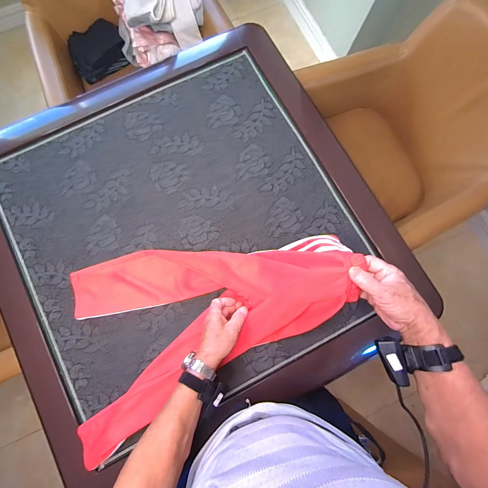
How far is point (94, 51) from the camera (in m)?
0.998
